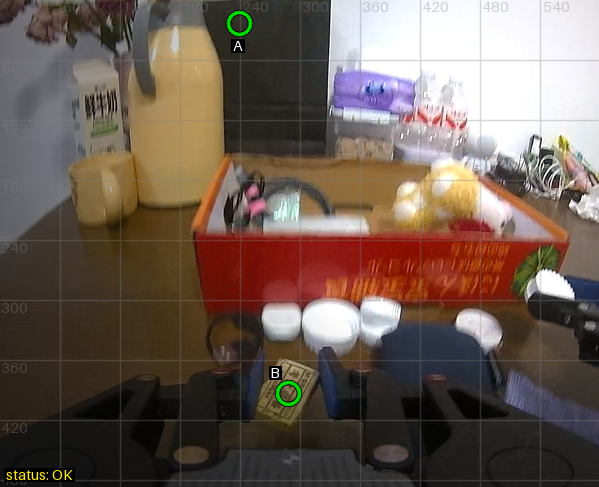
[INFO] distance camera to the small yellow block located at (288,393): 0.131 m
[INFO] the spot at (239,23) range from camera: 0.479 m
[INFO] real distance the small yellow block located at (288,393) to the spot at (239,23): 0.563 m
